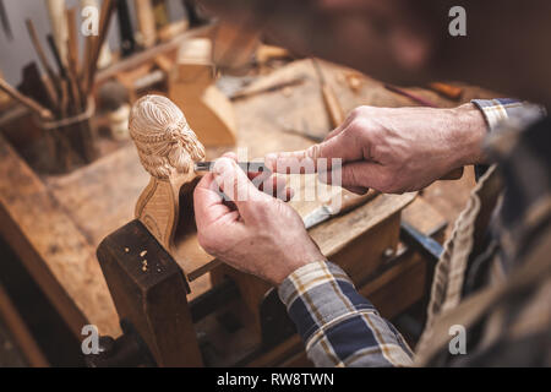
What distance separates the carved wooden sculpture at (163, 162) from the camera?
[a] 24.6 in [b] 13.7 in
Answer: a
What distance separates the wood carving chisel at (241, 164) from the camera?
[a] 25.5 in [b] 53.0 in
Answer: a
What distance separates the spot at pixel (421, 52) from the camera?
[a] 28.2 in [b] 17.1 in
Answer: b
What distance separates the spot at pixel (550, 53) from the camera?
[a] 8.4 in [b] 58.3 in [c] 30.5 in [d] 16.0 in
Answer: d
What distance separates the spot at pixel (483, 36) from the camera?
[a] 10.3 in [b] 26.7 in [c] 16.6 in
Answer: c
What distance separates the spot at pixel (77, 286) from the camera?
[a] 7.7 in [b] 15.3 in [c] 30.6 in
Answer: c
